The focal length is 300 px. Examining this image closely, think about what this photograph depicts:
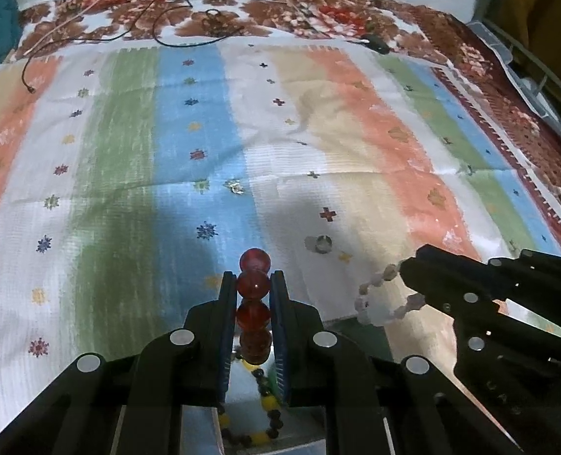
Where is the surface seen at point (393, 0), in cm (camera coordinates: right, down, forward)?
(43.6, -80.5, 81.3)

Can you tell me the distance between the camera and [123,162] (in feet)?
1.123

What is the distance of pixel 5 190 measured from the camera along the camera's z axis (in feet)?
0.902

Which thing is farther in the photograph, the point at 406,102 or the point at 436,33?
the point at 436,33

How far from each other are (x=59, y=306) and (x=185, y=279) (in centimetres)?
13.6

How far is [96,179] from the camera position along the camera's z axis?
321 millimetres

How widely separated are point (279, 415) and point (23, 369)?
0.809 feet

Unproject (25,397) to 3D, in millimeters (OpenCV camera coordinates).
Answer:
(-229, 167, 172)

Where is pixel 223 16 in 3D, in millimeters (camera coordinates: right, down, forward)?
(-130, -521, 609)

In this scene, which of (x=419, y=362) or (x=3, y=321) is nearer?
(x=419, y=362)

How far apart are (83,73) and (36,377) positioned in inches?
20.08

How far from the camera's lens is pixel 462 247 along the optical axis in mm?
383

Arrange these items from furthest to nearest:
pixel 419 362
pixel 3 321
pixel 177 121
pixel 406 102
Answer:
pixel 406 102, pixel 177 121, pixel 3 321, pixel 419 362

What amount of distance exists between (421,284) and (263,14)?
0.769m

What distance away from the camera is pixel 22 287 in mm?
227

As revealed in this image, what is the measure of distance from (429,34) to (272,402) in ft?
3.621

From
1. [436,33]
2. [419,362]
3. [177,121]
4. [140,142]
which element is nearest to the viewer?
[419,362]

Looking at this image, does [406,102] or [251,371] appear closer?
[251,371]

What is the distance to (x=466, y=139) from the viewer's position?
55.1 centimetres

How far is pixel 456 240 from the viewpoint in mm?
387

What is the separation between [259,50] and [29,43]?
23.34 inches

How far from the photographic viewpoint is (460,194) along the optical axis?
44.1 cm

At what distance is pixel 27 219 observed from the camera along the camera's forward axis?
266 millimetres
